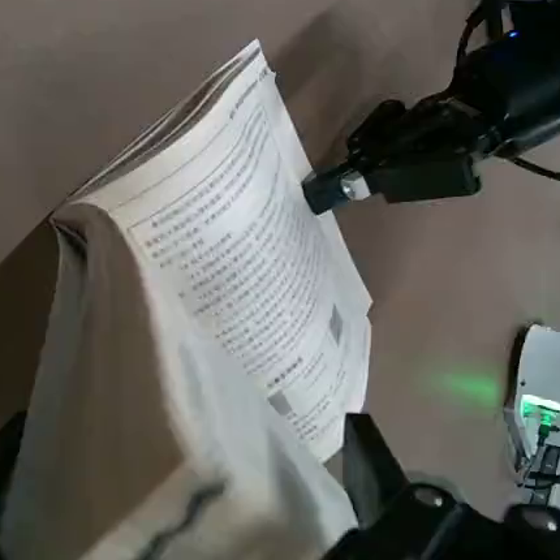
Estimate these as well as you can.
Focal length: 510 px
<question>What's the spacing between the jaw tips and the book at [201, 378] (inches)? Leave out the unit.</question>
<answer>0.6</answer>
